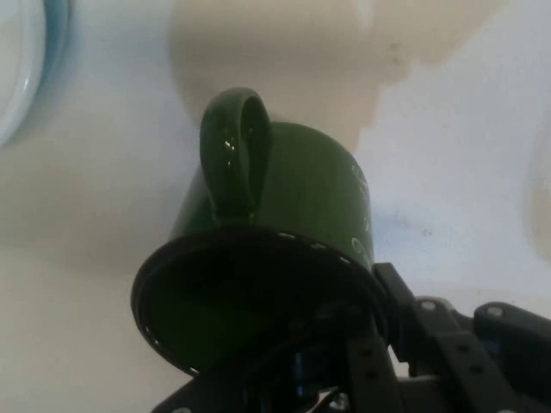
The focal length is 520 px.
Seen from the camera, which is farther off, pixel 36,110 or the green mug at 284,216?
pixel 36,110
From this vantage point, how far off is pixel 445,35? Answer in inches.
about 9.3 inches
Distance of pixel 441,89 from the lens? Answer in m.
about 0.245 meters
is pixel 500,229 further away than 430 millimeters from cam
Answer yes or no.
no
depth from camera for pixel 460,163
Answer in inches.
about 10.2 inches
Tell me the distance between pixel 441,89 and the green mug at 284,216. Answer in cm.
about 13.2 centimeters
